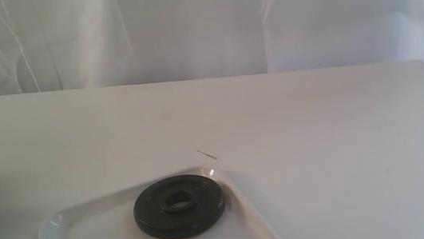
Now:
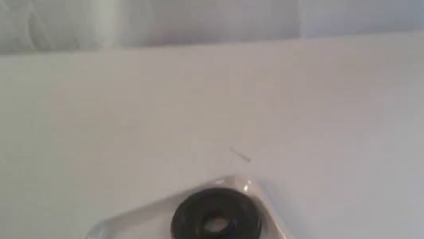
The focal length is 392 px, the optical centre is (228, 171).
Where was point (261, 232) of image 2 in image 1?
[225, 208]
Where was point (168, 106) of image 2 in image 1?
[141, 124]
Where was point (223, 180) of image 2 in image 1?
[189, 170]
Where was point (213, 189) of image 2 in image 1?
[178, 176]
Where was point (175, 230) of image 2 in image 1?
[138, 211]
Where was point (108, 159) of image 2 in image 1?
[78, 164]
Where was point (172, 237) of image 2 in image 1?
[135, 217]
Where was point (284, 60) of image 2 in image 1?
[252, 88]
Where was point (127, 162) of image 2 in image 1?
[96, 165]
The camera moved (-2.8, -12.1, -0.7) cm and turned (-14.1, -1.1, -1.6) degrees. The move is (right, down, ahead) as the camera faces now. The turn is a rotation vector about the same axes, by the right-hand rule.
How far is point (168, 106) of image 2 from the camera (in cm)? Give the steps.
In image 1: (141, 124)
Lens distortion: small
With the camera's turn undone = (141, 124) rotated by (14.1, 1.1, 1.6) degrees = (146, 19)
Parallax in y = 19 − 106 = -87 px
Pixels from centre = 19 − 171 = -152 px
Depth = (focal length × move down − pixels from centre × move ahead) ÷ parallax = (392 × (-12.1) − (-152) × (-0.7)) ÷ (-87) = (-4743.2 − 106.4) ÷ (-87) = -4849.6 ÷ (-87) = 55.7 cm
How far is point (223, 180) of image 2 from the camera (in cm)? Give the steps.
In image 1: (189, 170)
Lens distortion: small
With the camera's turn undone = (189, 170) rotated by (14.1, 1.1, 1.6) degrees = (197, 71)
Parallax in y = 71 − 180 = -109 px
Pixels from centre = 71 − 171 = -100 px
Depth = (focal length × move down − pixels from centre × move ahead) ÷ parallax = (392 × (-12.1) − (-100) × (-0.7)) ÷ (-109) = (-4743.2 − 70) ÷ (-109) = -4813.2 ÷ (-109) = 44.2 cm
